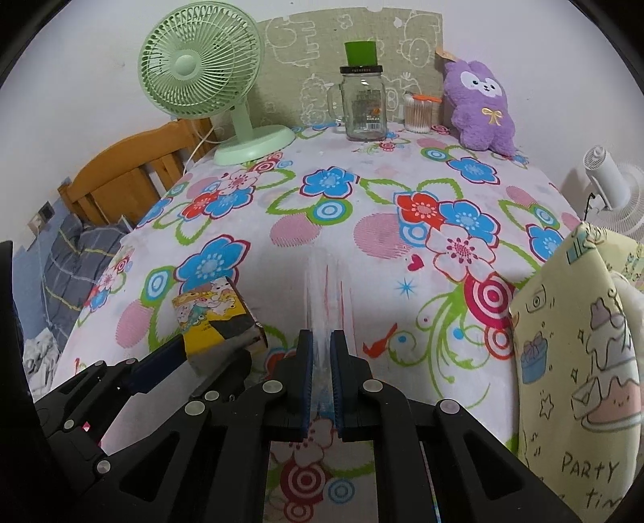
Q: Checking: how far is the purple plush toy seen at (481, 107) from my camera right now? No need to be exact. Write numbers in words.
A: Twenty-nine centimetres
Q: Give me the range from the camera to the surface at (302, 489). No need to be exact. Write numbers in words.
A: Ten centimetres
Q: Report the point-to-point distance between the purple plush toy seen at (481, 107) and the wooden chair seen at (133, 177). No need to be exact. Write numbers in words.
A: Ninety-five centimetres
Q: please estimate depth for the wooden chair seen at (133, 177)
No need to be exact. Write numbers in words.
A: Sixty centimetres
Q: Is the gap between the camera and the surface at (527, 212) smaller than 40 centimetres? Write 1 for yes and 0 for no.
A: 1
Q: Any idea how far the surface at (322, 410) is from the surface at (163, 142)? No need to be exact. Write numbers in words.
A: Seventy-two centimetres
